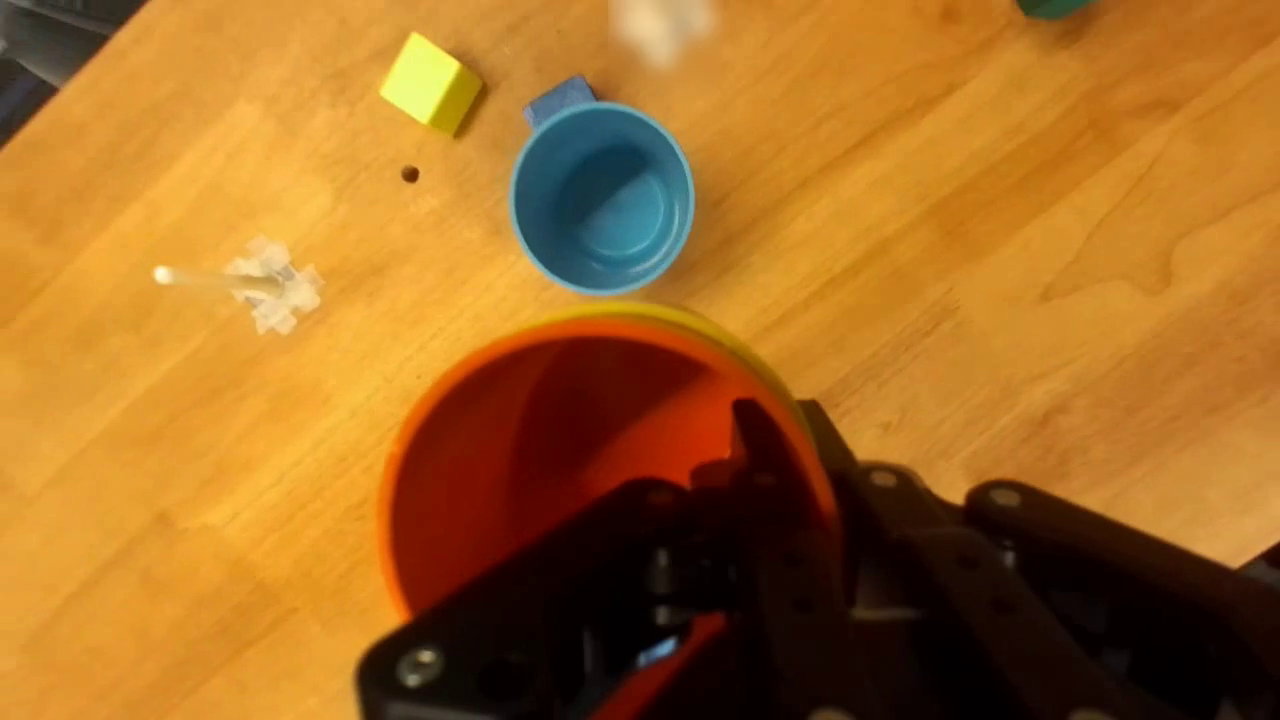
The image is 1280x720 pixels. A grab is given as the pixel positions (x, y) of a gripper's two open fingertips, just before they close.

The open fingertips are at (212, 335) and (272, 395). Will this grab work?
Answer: No

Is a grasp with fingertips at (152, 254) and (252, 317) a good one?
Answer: Yes

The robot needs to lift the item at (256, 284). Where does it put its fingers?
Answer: [[173, 261], [239, 298]]

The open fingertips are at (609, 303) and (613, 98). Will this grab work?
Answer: Yes

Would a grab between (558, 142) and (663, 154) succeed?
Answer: No

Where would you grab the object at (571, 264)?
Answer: [[571, 296], [645, 106]]

